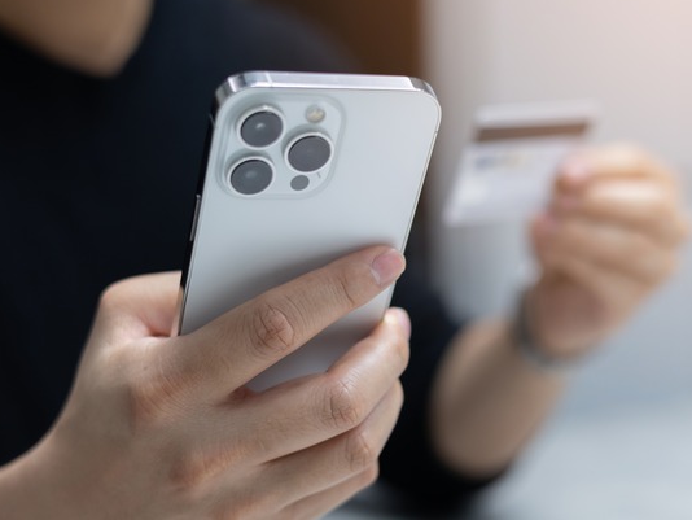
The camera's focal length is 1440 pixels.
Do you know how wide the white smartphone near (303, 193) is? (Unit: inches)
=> 2.7 in
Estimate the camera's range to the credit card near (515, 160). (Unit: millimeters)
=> 661 mm
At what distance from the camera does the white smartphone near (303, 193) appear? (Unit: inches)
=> 17.5 in
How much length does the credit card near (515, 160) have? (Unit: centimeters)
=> 8.6 cm
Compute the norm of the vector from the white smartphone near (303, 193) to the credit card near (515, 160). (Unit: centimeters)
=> 23.5 cm
